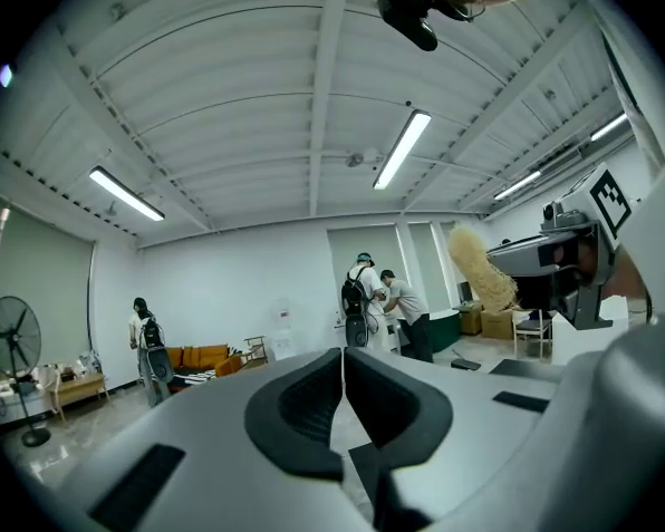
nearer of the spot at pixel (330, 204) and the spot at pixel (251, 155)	spot at pixel (251, 155)
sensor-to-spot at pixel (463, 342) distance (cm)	219
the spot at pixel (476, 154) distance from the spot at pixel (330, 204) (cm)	248
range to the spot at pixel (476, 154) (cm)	173
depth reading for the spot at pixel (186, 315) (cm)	219
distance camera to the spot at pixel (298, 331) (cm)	250
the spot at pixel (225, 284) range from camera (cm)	244
